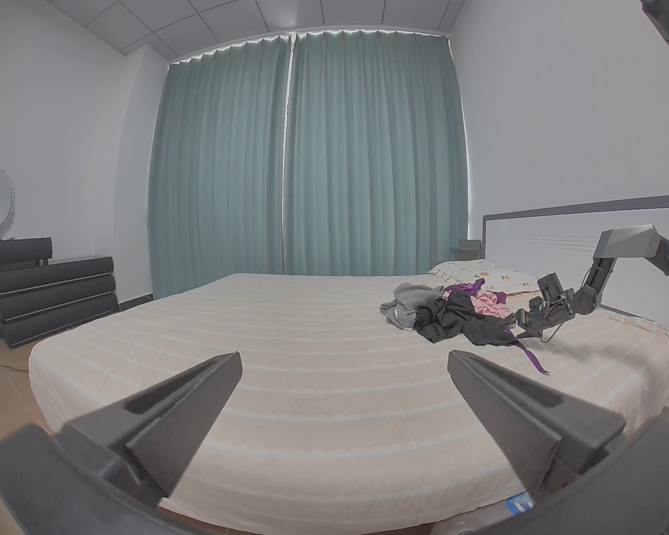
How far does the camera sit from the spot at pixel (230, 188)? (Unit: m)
1.96
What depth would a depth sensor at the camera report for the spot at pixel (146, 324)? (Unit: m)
0.66
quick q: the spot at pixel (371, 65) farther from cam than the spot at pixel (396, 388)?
Yes.
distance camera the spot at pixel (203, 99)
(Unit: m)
1.84
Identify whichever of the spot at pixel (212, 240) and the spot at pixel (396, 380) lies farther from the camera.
spot at pixel (212, 240)
